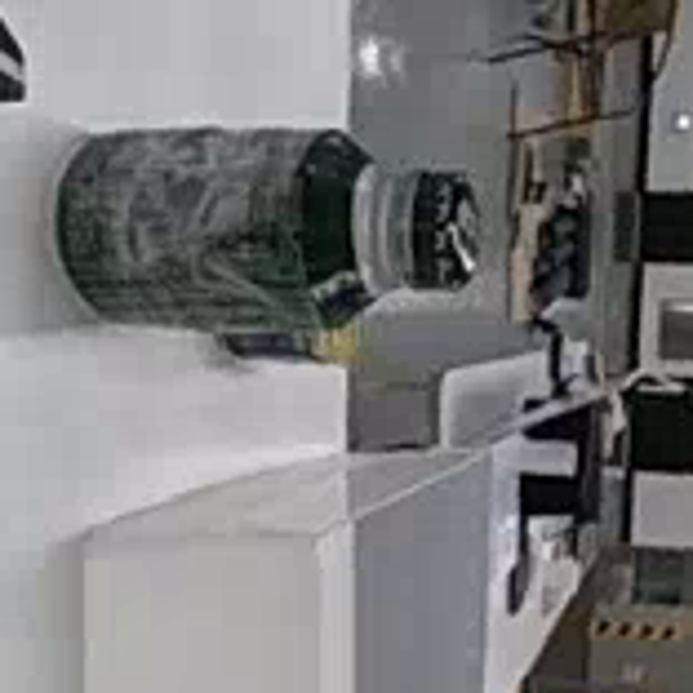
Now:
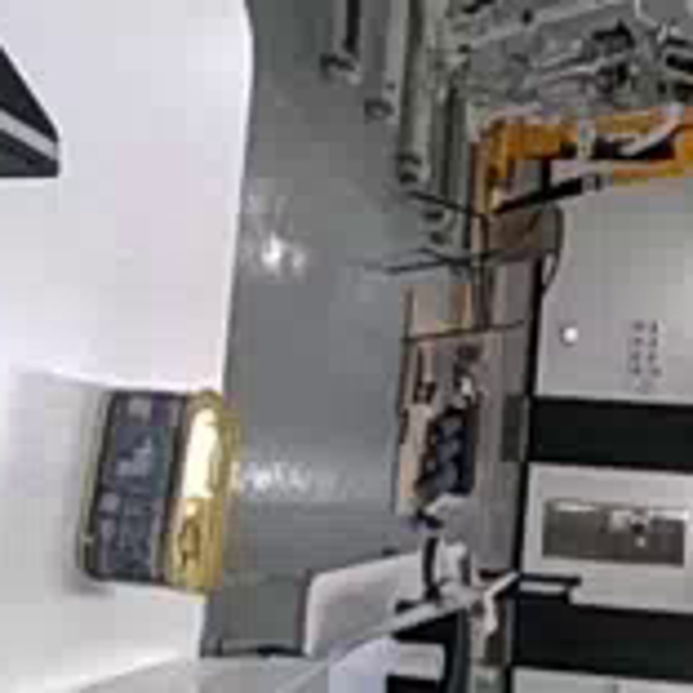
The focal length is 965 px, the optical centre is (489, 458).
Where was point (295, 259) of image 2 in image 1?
[393, 55]
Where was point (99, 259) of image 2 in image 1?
out of view
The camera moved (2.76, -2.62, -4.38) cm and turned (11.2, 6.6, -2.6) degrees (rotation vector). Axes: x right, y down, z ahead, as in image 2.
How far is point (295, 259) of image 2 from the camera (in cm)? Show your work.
In image 1: (393, 55)
Lens distortion: small
Without the rotation = (393, 55) rotated by (-11.2, -6.6, 2.6) degrees = (301, 252)
Parallax in y = 252 − 259 = -7 px, too small to triangulate
Depth by eye ≈ 355.4 cm
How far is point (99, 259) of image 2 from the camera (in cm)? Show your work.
In image 1: out of view, so can't triangulate
Depth by eye ≈ 46.0 cm
